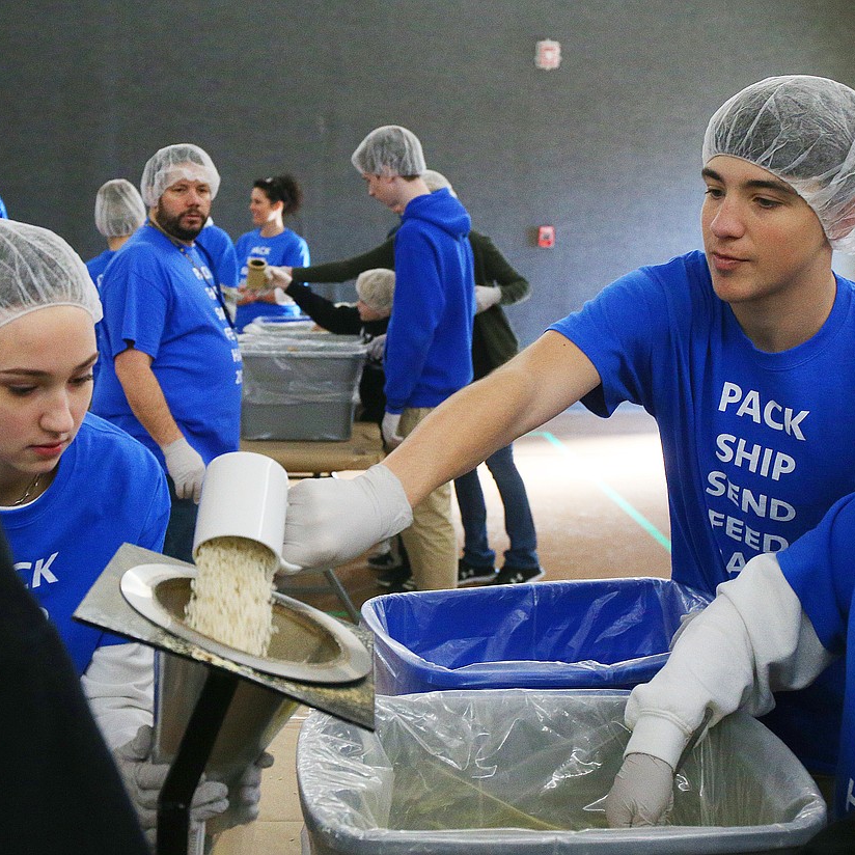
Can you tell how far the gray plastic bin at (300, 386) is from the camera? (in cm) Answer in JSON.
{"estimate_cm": 442.3}
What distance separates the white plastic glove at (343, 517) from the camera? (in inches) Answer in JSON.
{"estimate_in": 76.6}
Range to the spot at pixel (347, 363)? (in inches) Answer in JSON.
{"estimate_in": 173.2}
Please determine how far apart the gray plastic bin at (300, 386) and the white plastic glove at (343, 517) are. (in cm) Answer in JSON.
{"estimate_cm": 250.0}
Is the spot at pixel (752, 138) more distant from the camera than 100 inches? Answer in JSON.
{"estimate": false}
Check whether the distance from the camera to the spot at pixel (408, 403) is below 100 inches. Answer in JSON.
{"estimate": false}
